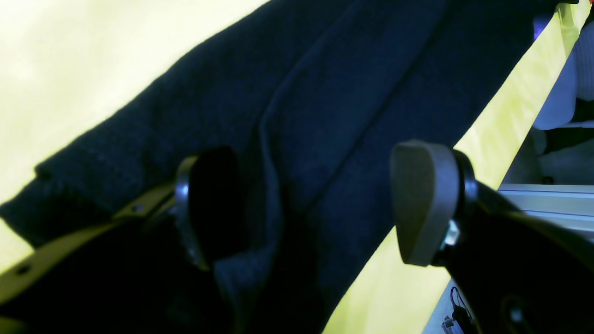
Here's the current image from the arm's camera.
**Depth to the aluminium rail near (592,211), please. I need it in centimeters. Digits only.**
24.0

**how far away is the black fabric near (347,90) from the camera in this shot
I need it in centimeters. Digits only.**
16.6

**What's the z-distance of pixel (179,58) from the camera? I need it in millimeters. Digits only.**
140

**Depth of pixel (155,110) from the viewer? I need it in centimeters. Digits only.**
12.6

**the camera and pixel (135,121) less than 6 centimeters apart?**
No.

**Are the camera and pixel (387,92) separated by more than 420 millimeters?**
No.

